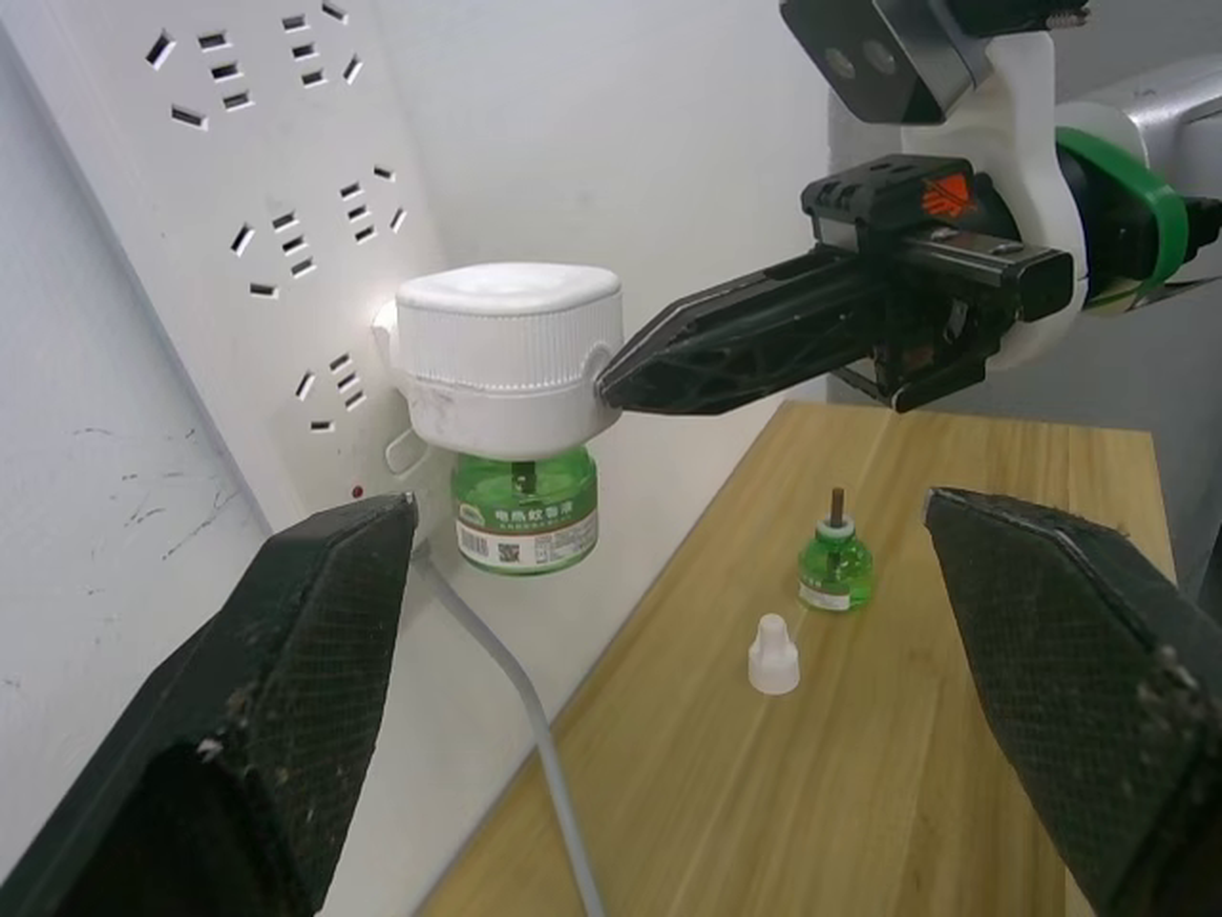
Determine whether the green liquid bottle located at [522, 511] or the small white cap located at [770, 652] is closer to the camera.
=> The green liquid bottle is closest.
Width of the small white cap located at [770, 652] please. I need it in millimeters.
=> Something like 25 millimeters.
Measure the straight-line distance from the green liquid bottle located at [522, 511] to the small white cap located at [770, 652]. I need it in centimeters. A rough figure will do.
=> About 24 centimeters.
